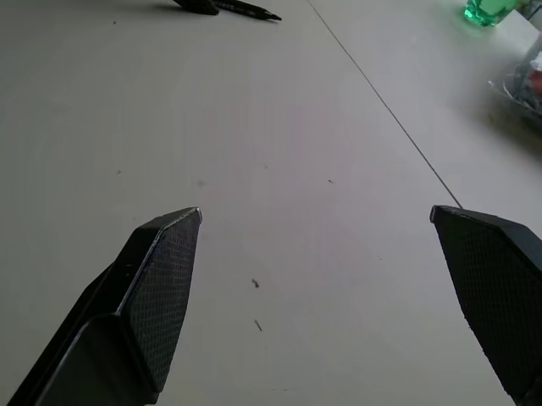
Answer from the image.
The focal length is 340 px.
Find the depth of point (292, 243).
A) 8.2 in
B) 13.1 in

A) 8.2 in

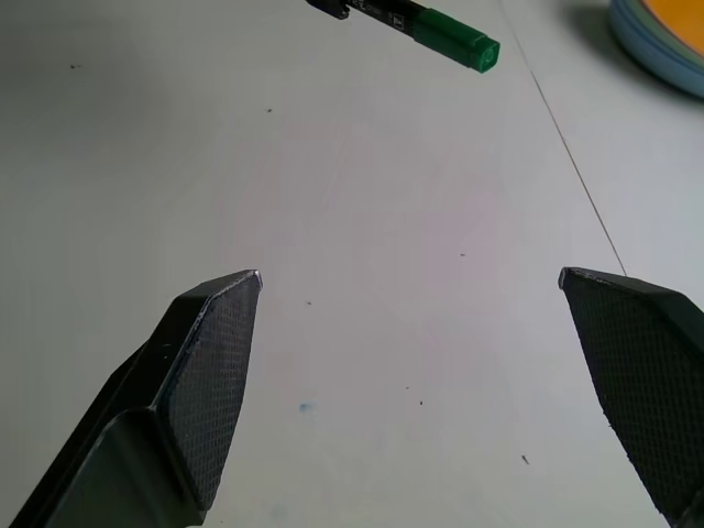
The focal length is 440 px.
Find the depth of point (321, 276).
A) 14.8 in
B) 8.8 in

B) 8.8 in

